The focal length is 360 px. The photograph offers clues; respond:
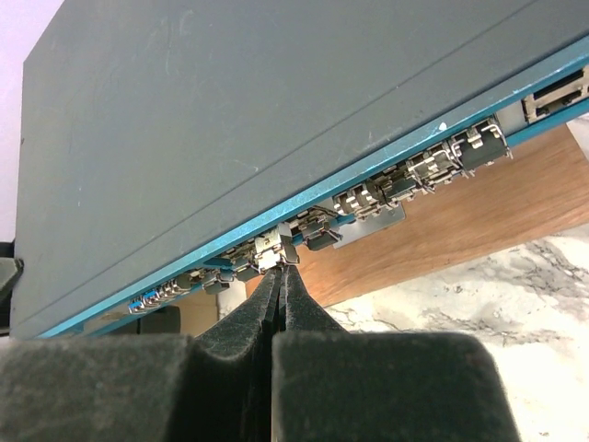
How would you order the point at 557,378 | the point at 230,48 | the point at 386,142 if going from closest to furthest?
the point at 386,142 < the point at 230,48 < the point at 557,378

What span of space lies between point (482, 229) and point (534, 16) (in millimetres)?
301

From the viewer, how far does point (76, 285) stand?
0.22m

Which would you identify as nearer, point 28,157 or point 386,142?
point 386,142

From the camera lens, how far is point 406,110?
0.11m

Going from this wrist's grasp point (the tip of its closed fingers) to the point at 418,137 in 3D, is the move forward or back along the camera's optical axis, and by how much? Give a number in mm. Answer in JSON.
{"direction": "back", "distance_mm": 44}

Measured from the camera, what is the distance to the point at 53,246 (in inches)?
9.69

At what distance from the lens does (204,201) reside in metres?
0.16

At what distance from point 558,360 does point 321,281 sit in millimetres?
255

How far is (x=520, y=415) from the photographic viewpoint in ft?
1.05

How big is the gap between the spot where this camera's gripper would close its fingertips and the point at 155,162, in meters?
0.09

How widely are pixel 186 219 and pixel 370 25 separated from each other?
0.352ft

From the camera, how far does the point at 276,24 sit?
0.485ft

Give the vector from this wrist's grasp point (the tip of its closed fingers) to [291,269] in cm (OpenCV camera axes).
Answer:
(0.4, -0.2, -1.4)

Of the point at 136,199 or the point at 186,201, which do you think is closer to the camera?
the point at 186,201

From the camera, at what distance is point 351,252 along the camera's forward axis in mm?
448

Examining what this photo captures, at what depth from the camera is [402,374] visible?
3.2 centimetres

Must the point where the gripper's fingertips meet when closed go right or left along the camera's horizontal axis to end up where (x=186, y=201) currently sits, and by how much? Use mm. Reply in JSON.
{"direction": "left", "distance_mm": 45}

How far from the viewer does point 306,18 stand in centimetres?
13.8

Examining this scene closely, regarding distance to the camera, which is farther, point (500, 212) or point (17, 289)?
point (500, 212)

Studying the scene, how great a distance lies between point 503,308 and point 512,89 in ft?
1.02

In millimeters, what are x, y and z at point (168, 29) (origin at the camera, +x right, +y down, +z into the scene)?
(-72, -109, 201)

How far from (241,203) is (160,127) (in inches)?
3.12

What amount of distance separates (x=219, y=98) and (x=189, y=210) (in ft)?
0.17

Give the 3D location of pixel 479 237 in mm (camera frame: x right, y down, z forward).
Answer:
(182, 13, 358)

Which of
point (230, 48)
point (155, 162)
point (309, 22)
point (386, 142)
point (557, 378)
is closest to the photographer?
point (386, 142)

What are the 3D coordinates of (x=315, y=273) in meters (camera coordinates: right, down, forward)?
(0.024, 0.065, 0.477)
